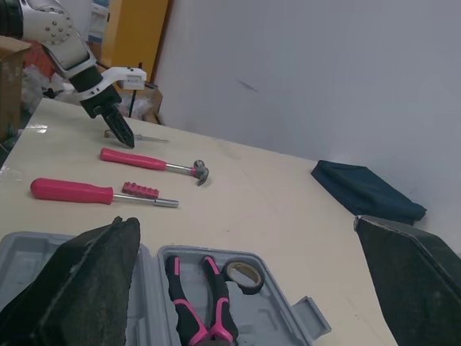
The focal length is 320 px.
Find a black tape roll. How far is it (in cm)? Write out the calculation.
Location: (236, 267)
Opposite edges: (227, 262), (262, 287)
Size in the image = sqrt((262 - 227)^2 + (287 - 262)^2) = 43 px
Physical size ≈ 4.4 cm
Depth = focal length * physical size / size in the image = 320 * 4.4 / 43 = 32.7 cm
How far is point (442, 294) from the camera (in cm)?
6.2
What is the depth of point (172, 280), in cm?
28.2
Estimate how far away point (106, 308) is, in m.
0.070
